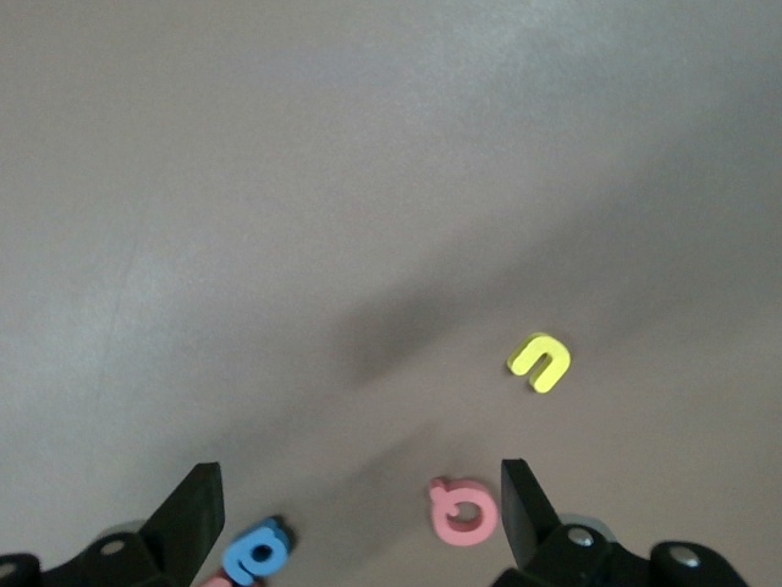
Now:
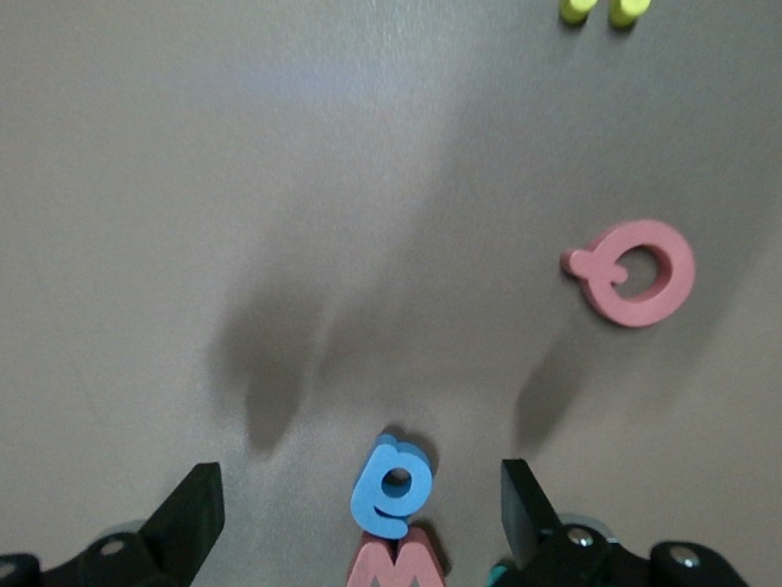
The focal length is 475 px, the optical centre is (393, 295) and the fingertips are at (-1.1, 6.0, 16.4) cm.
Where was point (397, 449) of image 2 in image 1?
[273, 533]
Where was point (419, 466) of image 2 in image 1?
[281, 551]
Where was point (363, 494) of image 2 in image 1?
[238, 550]
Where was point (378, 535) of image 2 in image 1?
[232, 578]
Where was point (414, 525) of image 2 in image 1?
[256, 579]
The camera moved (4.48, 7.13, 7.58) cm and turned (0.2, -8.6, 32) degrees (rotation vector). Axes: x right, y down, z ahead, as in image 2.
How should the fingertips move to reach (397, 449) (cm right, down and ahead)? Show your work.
Match in image 1: (273, 533)
Lens distortion: small
Corrected for the turn = (273, 533) rotated by (-0.2, 8.6, -32) degrees = (486, 542)
Parallax in y = 542 - 449 = 93 px
Pixels from centre = 542 - 295 = 247 px
Depth = (focal length · move down - pixels from centre · move ahead) / parallax = (475 · 7.13 - 247 · 7.58) / 93 = (3386.75 - 1872.26) / 93 = 1514.49 / 93 = 16.3 cm
Right of the camera = (x - centre x) · depth / focal length = (397 - 393) · 16.3 / 475 = 0.1 cm
Down from the camera = (y - centre y) · depth / focal length = (449 - 295) · 16.3 / 475 = 5.3 cm
From the fingertips = (right, down, depth) - fingertips = (0.1, 5.3, 16.3) - (-1.1, 6.0, 16.4) = (1.2, -0.7, -0.1) cm
Is that point where the fingertips would close? yes
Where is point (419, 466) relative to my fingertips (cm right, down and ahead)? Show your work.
Match in image 1: (281, 551)
Lens distortion: small
Corrected for the turn = (281, 551) rotated by (-0.2, 8.6, -32) degrees = (502, 554)
Parallax in y = 554 - 466 = 88 px
Pixels from centre = 554 - 295 = 259 px
Depth = (focal length · move down - pixels from centre · move ahead) / parallax = (475 · 7.13 - 259 · 7.58) / 88 = (3386.75 - 1963.22) / 88 = 1423.53 / 88 = 16.2 cm
Right of the camera = (x - centre x) · depth / focal length = (419 - 393) · 16.2 / 475 = 0.9 cm
Down from the camera = (y - centre y) · depth / focal length = (466 - 295) · 16.2 / 475 = 5.8 cm
From the fingertips = (right, down, depth) - fingertips = (0.9, 5.8, 16.2) - (-1.1, 6.0, 16.4) = (2.0, -0.2, -0.2) cm
Is that point where the fingertips would close? yes
